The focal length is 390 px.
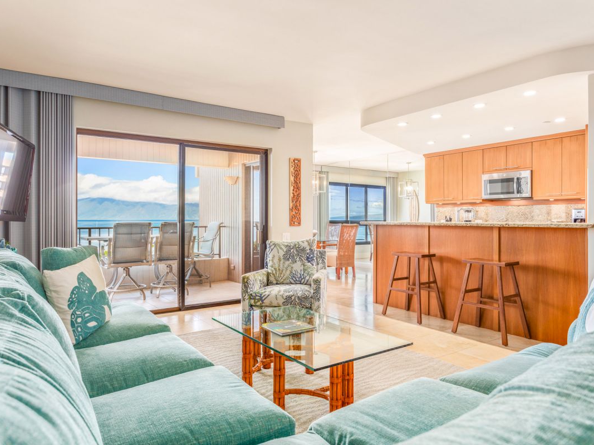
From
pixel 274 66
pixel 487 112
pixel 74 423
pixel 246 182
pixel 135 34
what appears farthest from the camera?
pixel 246 182

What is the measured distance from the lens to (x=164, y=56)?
11.1 feet

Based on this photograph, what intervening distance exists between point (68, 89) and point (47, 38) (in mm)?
975

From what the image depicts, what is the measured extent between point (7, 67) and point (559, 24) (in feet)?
15.3

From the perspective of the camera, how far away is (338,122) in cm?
571

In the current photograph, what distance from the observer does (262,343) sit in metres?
2.11

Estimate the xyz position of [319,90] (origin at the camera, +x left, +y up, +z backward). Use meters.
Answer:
(-0.25, 1.46, -4.27)

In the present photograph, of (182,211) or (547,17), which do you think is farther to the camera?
(182,211)

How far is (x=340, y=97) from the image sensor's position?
14.9 feet

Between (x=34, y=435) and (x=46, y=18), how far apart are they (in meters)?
3.19

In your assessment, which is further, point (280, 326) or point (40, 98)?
point (40, 98)

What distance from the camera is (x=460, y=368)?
2805 mm

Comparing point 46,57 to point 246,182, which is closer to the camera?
point 46,57

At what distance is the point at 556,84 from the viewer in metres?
3.52

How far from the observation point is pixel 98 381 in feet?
5.31

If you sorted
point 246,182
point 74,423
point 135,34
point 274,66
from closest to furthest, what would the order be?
point 74,423
point 135,34
point 274,66
point 246,182

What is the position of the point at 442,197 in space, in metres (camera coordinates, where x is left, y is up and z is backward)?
(-2.75, 0.48, -7.31)

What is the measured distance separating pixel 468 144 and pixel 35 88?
615 centimetres

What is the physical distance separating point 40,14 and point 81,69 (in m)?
0.99

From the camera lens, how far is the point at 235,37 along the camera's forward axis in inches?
120

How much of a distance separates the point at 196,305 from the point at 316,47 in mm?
3364

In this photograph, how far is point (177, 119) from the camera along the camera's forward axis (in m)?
4.64

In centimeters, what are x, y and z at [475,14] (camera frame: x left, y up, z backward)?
(-124, 145, -270)
